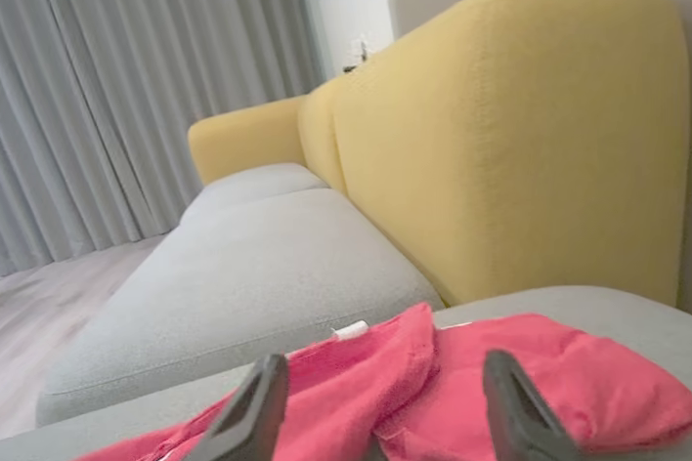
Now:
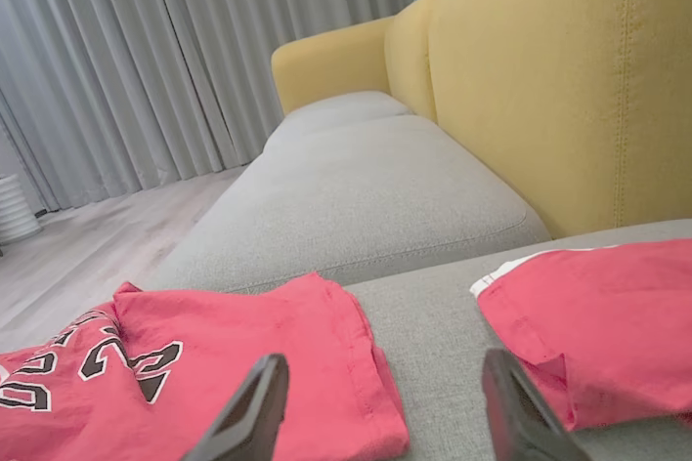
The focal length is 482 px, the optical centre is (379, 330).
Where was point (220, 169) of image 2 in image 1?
[138, 238]
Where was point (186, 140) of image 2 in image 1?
[101, 211]
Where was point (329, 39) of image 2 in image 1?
[245, 115]
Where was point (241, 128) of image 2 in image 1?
[160, 198]
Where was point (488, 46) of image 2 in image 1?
[380, 133]
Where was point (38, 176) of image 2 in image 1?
out of view
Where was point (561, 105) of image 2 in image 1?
[440, 190]
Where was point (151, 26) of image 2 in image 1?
[64, 102]
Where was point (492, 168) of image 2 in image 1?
[394, 239]
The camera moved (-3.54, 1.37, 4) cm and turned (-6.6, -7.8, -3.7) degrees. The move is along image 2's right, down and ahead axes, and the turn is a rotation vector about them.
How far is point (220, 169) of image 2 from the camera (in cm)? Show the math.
In image 1: (138, 238)
Lens distortion: small
With the camera's turn undone = (138, 238) rotated by (6.6, 7.8, 3.7) degrees = (217, 173)
Parallax in y = 173 − 169 = 4 px, too small to triangulate
Depth by eye ≈ 342.3 cm
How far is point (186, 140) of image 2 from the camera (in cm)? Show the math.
In image 1: (101, 211)
Lens distortion: small
With the camera's turn undone = (101, 211) rotated by (6.6, 7.8, 3.7) degrees = (184, 145)
Parallax in y = 145 − 140 = 5 px, too small to triangulate
Depth by eye ≈ 332.0 cm
